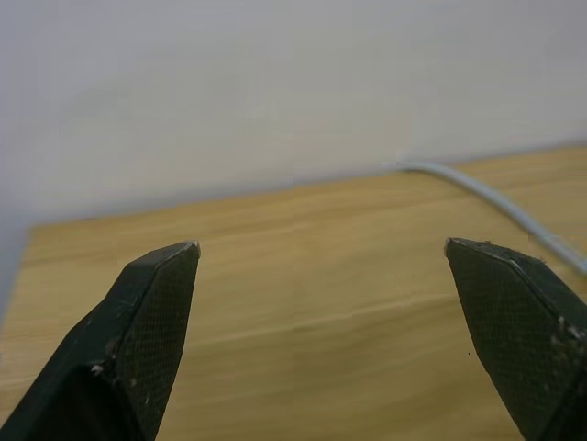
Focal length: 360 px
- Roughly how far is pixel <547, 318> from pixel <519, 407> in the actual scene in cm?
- 2.0 centimeters
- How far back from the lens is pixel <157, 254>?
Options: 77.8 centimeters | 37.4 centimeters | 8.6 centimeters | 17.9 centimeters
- 8.6 centimeters
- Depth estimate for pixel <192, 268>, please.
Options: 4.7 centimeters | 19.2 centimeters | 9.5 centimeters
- 9.5 centimeters
